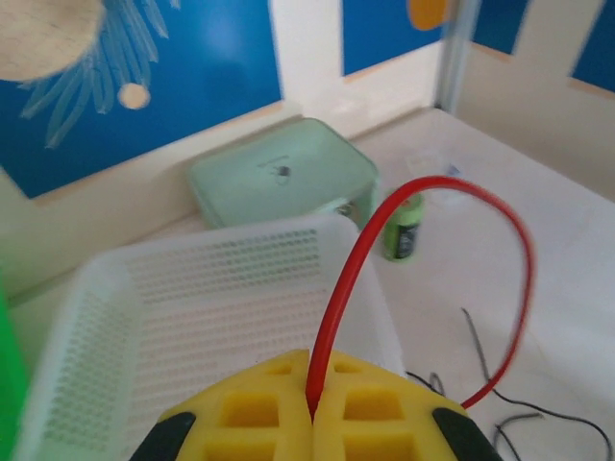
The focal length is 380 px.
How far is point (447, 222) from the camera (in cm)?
59.8
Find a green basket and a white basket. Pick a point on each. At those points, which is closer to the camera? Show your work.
Green basket: at (12, 369), depth ≈ 39.4 cm
White basket: at (163, 317), depth ≈ 51.4 cm
Compare the depths: 39.4 < 51.4
Answer: green basket
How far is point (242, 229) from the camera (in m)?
0.479
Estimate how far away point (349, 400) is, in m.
0.071
